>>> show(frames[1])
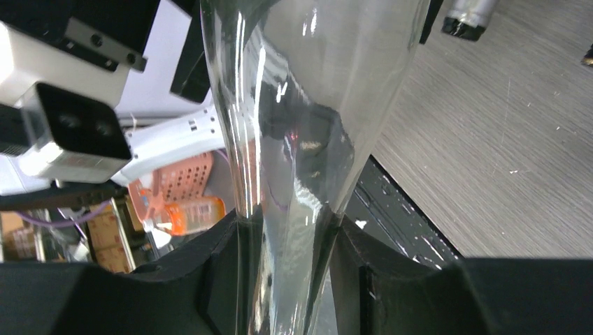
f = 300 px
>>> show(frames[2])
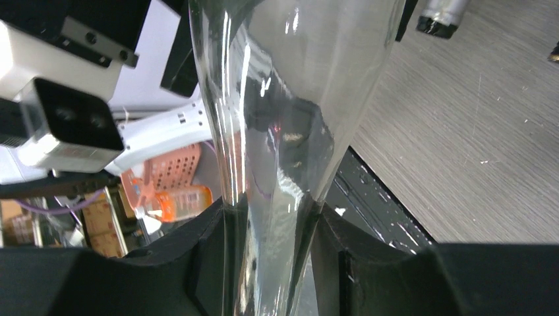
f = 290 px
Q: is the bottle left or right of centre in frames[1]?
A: left
